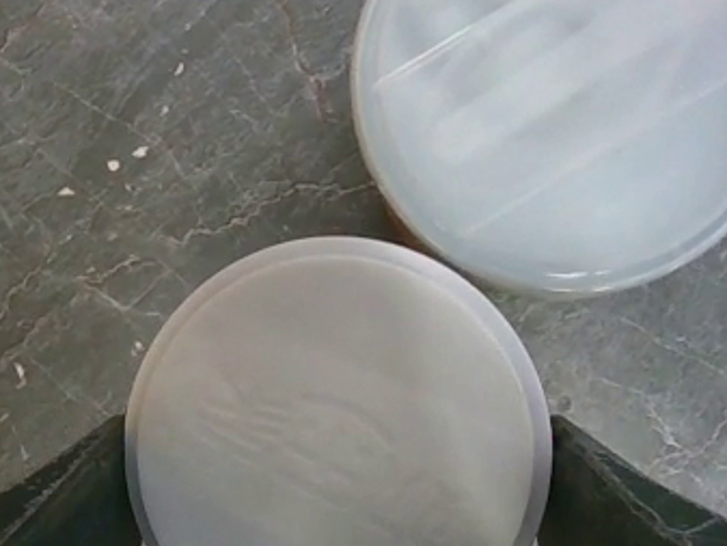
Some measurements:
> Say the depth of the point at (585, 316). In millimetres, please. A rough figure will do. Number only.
197
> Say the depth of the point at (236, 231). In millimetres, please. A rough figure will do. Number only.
205
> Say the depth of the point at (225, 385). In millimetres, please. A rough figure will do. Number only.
126
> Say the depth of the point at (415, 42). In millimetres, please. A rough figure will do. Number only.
135
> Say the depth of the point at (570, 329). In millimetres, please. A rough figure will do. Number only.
197
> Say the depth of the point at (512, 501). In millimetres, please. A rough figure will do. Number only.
123
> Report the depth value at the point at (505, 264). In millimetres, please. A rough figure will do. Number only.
131
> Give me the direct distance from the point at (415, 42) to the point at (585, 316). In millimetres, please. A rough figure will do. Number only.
89
